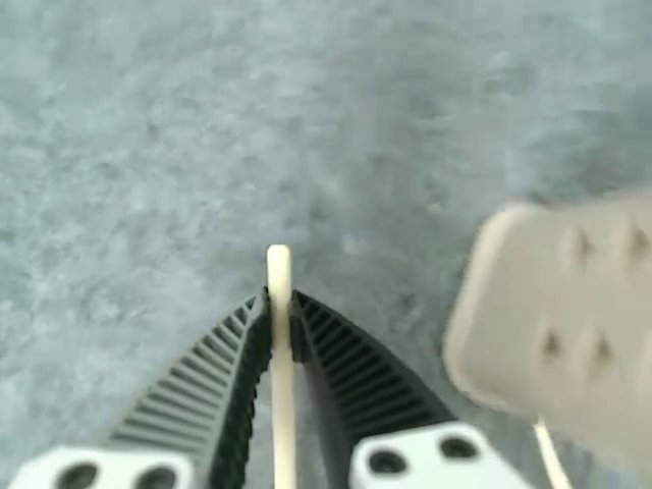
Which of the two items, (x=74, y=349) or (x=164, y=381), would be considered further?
(x=74, y=349)

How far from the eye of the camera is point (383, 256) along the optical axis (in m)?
0.160

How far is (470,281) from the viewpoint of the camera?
162 millimetres

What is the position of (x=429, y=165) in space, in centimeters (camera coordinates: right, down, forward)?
(3.8, -2.9, 16.5)

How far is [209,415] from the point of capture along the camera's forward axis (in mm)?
85

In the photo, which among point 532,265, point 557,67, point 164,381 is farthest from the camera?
point 557,67

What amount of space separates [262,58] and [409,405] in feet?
0.406

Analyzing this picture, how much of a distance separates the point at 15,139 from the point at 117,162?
3.1cm

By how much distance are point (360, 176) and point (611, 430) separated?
0.102m

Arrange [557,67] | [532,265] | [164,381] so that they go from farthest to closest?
[557,67] → [532,265] → [164,381]

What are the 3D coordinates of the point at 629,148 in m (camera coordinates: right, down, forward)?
(0.117, -0.038, 0.177)

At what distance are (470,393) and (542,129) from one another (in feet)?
0.327

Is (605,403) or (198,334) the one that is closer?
(605,403)

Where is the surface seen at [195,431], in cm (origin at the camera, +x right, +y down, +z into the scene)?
(-2.3, 3.3, 8.1)

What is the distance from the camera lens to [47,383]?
5.54 inches

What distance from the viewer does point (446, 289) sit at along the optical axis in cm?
16.3

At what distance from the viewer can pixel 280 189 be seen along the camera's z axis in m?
0.156

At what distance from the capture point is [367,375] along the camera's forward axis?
0.318ft

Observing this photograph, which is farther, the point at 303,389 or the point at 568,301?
the point at 303,389

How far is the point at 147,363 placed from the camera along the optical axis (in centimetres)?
14.6

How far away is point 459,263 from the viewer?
16.4cm

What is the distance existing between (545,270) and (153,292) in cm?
11.9

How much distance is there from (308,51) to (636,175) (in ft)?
0.436
